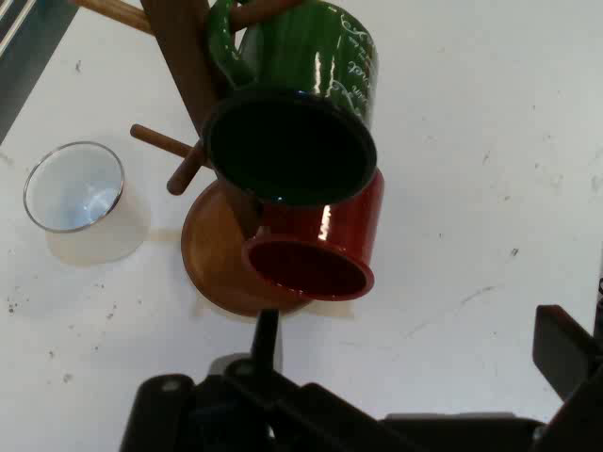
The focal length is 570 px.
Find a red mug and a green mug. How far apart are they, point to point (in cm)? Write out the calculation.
Red mug: at (289, 251), depth ≈ 45.2 cm
Green mug: at (287, 138), depth ≈ 31.5 cm
Difference in the image plane ≈ 6.9 cm
Depth difference = 45.2 - 31.5 = 13.7 cm
Straight-line distance = sqrt(difference in the image plane^2 + depth difference^2) = sqrt(6.9^2 + 13.7^2) = 15.3 cm
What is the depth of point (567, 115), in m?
0.55
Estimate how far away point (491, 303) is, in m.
0.48
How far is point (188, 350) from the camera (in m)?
0.49
